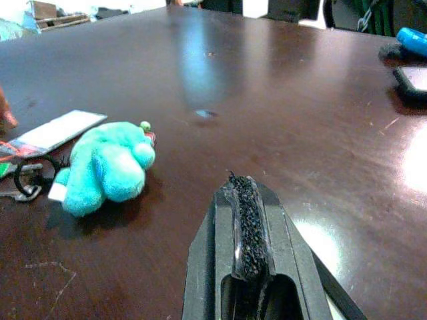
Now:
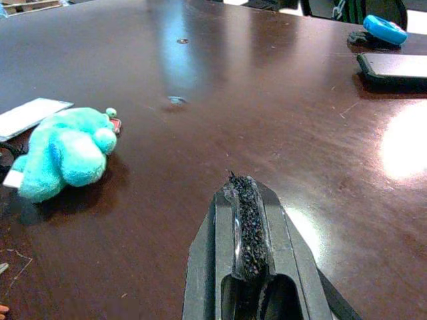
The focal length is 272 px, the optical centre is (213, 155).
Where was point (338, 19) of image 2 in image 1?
[363, 30]
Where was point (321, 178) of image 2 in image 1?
[366, 199]
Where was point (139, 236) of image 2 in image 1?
[180, 254]
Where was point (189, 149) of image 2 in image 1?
[225, 165]
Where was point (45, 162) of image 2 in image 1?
[87, 176]
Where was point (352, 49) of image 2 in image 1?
[385, 62]
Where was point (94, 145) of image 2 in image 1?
[134, 160]
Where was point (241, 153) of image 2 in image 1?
[278, 170]
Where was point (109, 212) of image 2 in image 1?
[148, 228]
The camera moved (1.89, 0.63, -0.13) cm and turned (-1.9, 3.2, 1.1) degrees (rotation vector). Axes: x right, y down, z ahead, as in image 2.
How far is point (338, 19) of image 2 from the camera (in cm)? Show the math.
Same point in image 1: (363, 30)
Lens distortion: small
Corrected for the turn = (363, 30) rotated by (1.9, -3.2, -1.1) degrees = (343, 20)
Parallax in x = 343 − 338 = 5 px, too small to triangulate
Depth ≈ 88.1 cm
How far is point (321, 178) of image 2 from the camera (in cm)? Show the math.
Same point in image 1: (366, 199)
Lens distortion: small
Corrected for the turn = (366, 199) rotated by (1.9, -3.2, -1.1) degrees = (347, 186)
Parallax in x = 347 − 321 = 26 px
Pixels from centre = 347 − 213 = 134 px
Depth = (focal length × move right − pixels from centre × move ahead) ÷ parallax = (272 × 1.89 − 134 × (-0.13)) ÷ 26 = (514.08 − (-17.42)) ÷ 26 = 531.5 ÷ 26 = 20.4 cm
